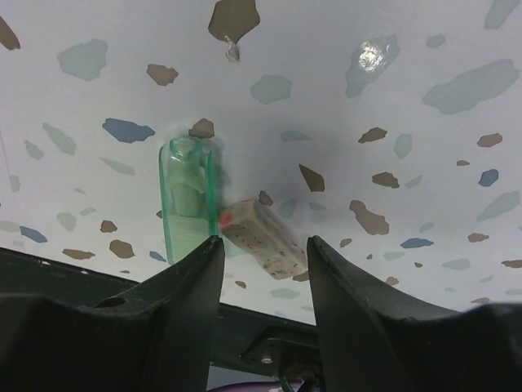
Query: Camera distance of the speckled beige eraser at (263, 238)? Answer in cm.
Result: 15.5 cm.
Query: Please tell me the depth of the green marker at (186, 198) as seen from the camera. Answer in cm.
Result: It's 13.6 cm away.
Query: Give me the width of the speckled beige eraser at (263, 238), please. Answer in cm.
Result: Just about 2.2 cm.
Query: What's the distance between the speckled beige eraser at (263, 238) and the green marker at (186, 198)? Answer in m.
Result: Roughly 0.042 m.
